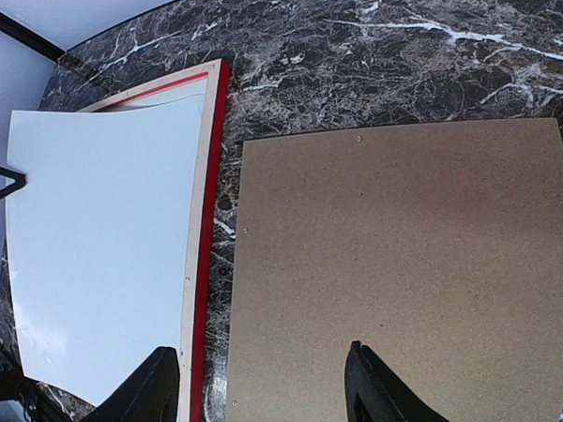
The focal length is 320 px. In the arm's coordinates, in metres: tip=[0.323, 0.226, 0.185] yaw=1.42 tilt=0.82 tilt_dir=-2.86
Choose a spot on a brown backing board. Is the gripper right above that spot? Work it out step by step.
Brown backing board: at (414, 241)
Where the gripper would land: (350, 317)
Error right in the picture: about 0.055 m
Error up in the picture: about 0.057 m
Picture right, in the arm's axes = (cos(yaw), sin(yaw)) = (cos(1.42), sin(1.42)) = (0.150, 0.989)
Picture up, in the arm's axes = (-sin(yaw), cos(yaw)) = (-0.989, 0.150)
Move = error right * picture right + error up * picture up = 0.055 * (0.150, 0.989) + 0.057 * (-0.989, 0.150) = (-0.048, 0.063) m
New position = tip + move = (0.323, 0.226) + (-0.048, 0.063) = (0.275, 0.289) m
Length of the move = sqrt((-0.048)^2 + 0.063^2) = 0.079 m
Lined up (within 0.02 m)? 0.079 >= 0.02, so no
